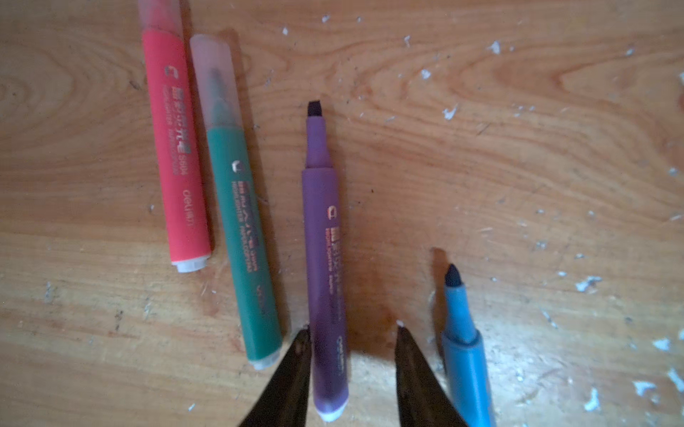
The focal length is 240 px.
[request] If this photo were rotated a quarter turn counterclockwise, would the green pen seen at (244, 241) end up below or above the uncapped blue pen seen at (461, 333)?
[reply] below
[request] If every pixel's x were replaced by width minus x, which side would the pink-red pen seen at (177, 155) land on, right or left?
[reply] right
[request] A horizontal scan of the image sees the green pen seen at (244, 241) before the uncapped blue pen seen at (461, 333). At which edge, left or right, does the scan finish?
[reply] right
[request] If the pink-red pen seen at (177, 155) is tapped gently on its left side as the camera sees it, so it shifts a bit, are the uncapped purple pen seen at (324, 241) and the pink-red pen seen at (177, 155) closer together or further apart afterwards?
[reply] closer together
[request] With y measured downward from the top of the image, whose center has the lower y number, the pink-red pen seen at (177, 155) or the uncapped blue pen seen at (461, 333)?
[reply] the pink-red pen
